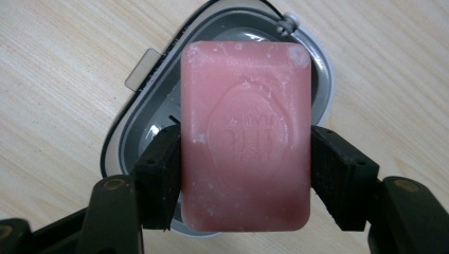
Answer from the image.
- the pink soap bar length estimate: 7 centimetres
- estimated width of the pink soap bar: 4 centimetres
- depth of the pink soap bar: 8 centimetres
